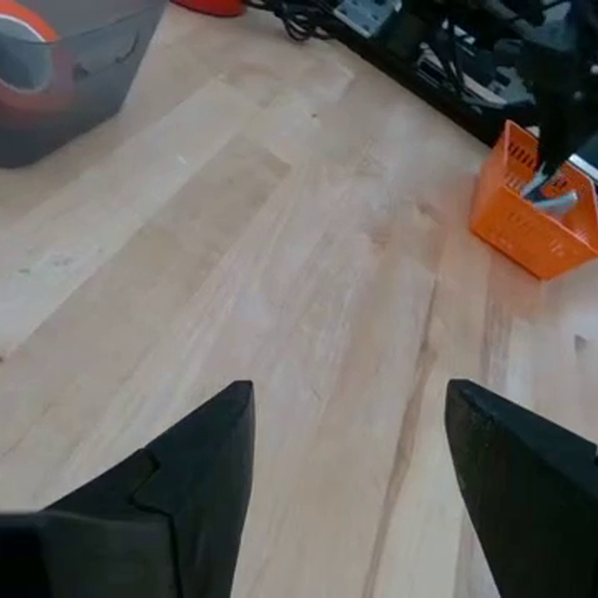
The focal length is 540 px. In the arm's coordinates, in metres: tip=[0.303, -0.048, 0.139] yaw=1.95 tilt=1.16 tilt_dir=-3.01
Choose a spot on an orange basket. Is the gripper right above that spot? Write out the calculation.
Orange basket: pixel (550, 243)
Spot straight below the gripper: (141, 580)
Error right in the picture ≈ 0.284 m
Error up in the picture ≈ 0.291 m
Picture right, in the arm's axes = (cos(yaw), sin(yaw)) = (cos(1.95), sin(1.95)) = (-0.370, 0.929)
Picture up, in the arm's axes = (-sin(yaw), cos(yaw)) = (-0.929, -0.370)
Move = error right × picture right + error up × picture up = 0.284 × (-0.370, 0.929) + 0.291 × (-0.929, -0.370) = (-0.375, 0.156) m
Target = tip + move = (0.303, -0.048) + (-0.375, 0.156) = (-0.072, 0.108) m
Distance to move = √((-0.375)² + 0.156²) = 0.406 m
Lined up (within 0.02 m)? 0.406 ≥ 0.02, so no
